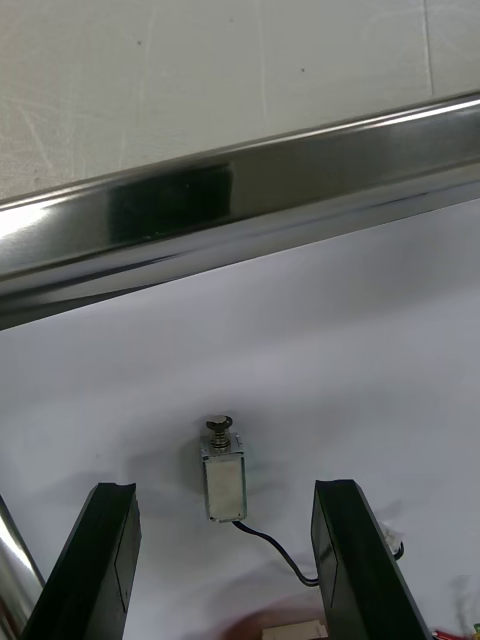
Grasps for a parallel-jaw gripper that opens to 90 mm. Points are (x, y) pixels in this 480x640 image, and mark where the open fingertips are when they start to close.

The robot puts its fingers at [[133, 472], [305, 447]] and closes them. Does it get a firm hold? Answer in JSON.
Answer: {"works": true}

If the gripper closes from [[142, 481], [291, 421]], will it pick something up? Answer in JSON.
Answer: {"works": true}

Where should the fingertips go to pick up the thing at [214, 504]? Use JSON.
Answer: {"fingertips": [[162, 469], [278, 454]]}

